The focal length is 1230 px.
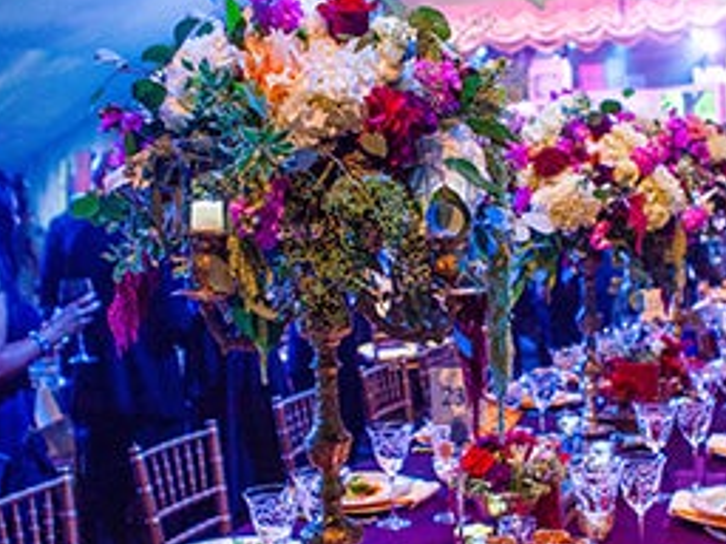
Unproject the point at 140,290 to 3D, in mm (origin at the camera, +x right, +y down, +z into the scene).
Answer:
(-370, 30, 2118)

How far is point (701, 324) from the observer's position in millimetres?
4656

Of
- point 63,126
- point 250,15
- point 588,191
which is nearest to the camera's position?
point 250,15

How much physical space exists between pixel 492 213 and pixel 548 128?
1588 millimetres

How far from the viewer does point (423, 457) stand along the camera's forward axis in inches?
133

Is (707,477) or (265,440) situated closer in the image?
(707,477)

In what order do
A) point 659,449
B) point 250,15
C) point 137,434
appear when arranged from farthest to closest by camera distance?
point 137,434, point 659,449, point 250,15

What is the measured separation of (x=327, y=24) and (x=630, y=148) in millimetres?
1817

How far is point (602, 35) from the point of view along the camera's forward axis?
12.9 meters

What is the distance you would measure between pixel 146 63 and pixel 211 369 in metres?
2.84

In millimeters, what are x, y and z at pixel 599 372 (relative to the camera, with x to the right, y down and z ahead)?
(696, 296, 3577)

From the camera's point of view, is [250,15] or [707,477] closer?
[250,15]

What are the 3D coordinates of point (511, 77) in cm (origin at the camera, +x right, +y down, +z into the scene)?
(27, -35, 222)

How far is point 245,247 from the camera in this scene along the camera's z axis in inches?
76.1

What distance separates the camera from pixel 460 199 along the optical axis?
6.46 ft

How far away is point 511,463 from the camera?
224 centimetres

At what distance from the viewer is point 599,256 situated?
3717 millimetres

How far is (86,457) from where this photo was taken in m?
4.54

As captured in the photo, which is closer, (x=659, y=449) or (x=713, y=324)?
(x=659, y=449)

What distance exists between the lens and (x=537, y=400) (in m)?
3.42

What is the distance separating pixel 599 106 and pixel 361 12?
1919 mm

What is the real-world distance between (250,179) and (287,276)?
18 cm

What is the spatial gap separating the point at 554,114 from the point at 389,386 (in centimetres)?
117
